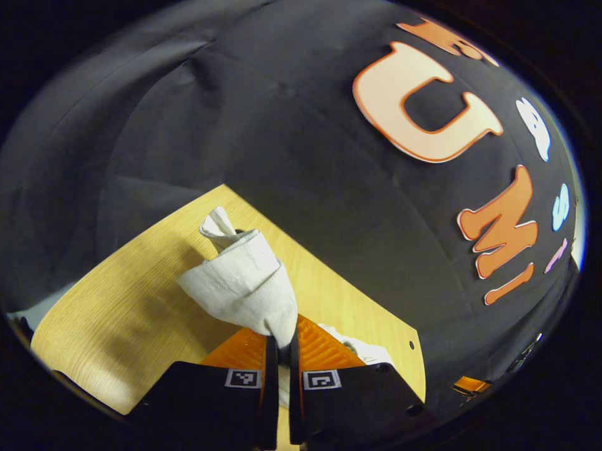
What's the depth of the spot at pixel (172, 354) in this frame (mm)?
155 millimeters.
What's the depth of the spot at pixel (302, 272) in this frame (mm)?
515 millimeters.
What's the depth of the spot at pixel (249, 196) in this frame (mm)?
560 millimeters.
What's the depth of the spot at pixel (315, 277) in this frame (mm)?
541 millimeters.
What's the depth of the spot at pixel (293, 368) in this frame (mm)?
66 millimeters.
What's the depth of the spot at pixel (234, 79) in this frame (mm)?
308 millimeters.
